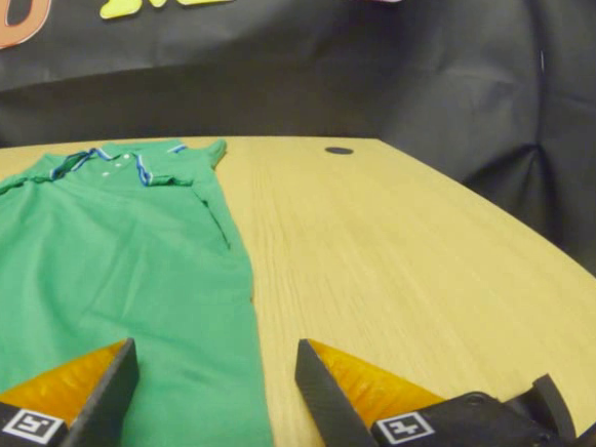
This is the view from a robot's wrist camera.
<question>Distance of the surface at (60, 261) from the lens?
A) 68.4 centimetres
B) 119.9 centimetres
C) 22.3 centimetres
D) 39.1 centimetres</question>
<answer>C</answer>
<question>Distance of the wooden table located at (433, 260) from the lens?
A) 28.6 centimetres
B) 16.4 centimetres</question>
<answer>A</answer>
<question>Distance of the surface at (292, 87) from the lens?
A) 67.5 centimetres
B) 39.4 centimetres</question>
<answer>A</answer>
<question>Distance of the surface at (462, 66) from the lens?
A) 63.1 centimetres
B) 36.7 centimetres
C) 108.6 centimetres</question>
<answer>A</answer>
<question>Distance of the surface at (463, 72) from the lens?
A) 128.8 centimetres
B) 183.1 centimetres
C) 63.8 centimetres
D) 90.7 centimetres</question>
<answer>C</answer>
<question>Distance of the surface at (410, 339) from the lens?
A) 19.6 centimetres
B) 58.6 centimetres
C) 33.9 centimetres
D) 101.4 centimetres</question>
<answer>A</answer>
